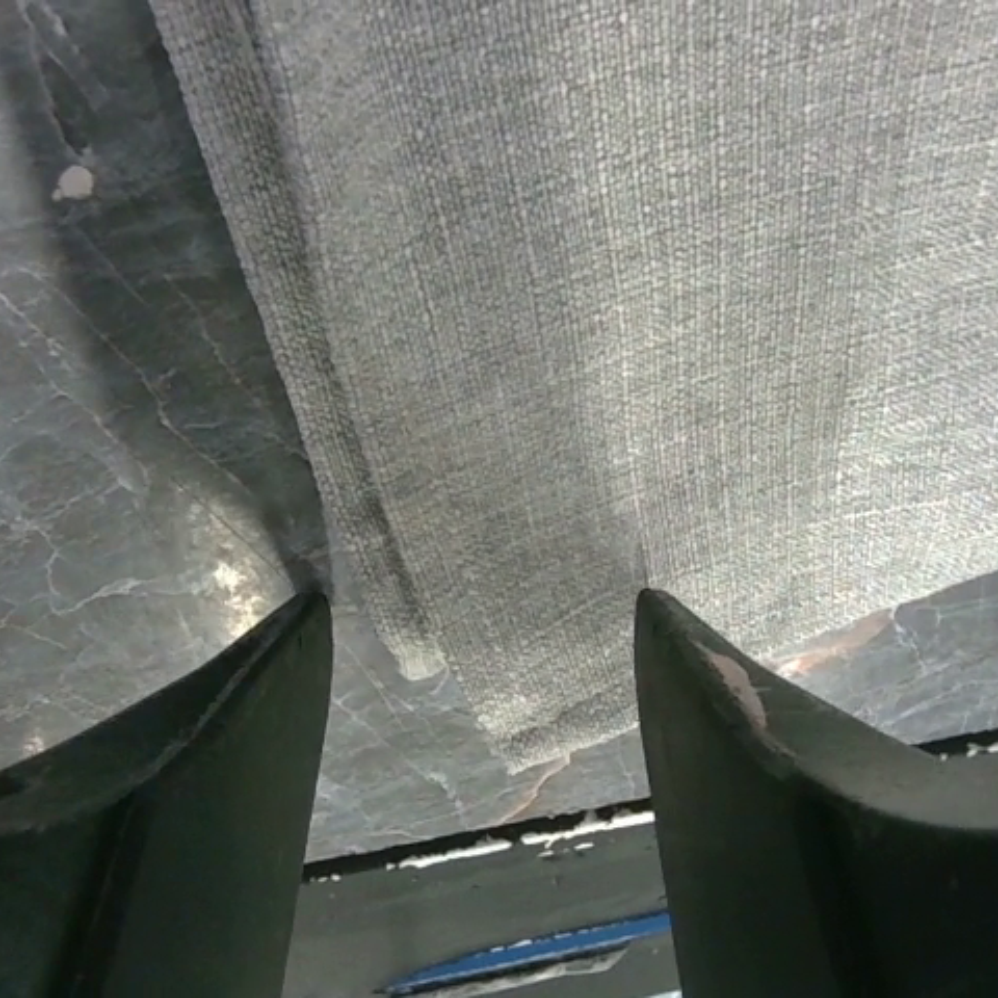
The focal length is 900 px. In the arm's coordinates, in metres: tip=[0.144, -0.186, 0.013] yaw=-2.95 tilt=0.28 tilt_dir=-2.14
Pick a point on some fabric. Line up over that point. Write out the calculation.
Fabric: at (797, 306)
Spot straight below the gripper: (477, 609)
Error right in the picture ≈ 0.047 m
Error up in the picture ≈ 0.050 m
Picture right, in the arm's axes = (cos(yaw), sin(yaw)) = (cos(-2.95), sin(-2.95)) = (-0.982, -0.190)
Picture up, in the arm's axes = (-sin(yaw), cos(yaw)) = (0.190, -0.982)
Move = error right × picture right + error up × picture up = 0.047 × (-0.982, -0.190) + 0.050 × (0.190, -0.982) = (-0.037, -0.058) m
Target = tip + move = (0.144, -0.186) + (-0.037, -0.058) = (0.107, -0.244) m
Length of the move = √((-0.037)² + (-0.058)²) = 0.069 m
Lined up to begin with (within 0.02 m)? 0.069 ≥ 0.02, so no
